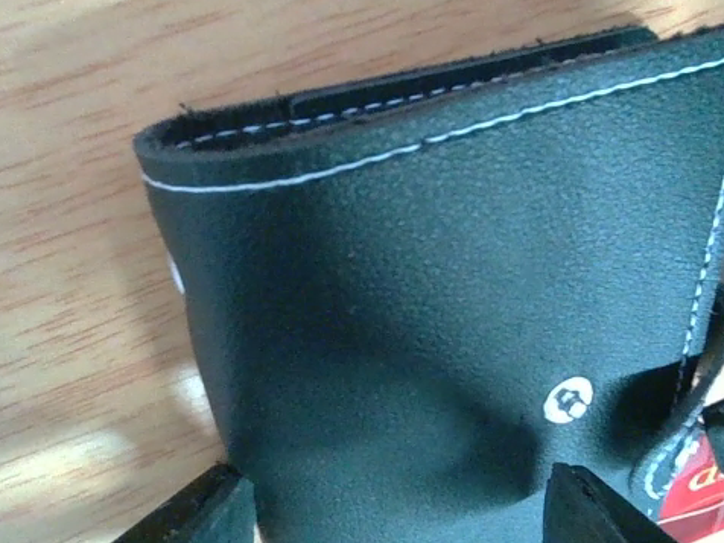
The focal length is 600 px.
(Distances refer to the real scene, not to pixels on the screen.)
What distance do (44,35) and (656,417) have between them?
0.104 m

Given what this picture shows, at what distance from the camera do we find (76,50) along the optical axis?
2.47 inches

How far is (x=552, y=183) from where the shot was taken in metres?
0.070

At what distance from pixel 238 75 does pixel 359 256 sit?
1.00 inches

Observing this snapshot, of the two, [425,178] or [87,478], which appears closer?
[425,178]

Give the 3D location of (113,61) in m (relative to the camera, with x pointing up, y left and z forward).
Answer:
(0.022, 0.026, 0.065)

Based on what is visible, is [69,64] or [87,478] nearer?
[69,64]

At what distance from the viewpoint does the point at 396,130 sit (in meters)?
0.061

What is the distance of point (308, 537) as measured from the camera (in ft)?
0.290

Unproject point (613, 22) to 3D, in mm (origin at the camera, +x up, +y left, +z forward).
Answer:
(37, -37, 86)

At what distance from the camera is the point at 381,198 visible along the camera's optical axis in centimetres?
6.3

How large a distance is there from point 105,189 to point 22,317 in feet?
0.062

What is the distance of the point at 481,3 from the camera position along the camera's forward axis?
7.7 cm

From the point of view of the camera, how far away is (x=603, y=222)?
0.075 meters

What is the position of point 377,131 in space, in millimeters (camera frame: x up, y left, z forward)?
(14, -2, 60)

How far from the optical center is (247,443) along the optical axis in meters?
0.080

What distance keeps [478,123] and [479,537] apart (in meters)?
0.072

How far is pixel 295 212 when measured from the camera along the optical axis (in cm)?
6.2

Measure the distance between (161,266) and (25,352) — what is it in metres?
0.019

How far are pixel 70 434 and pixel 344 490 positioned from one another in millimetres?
38
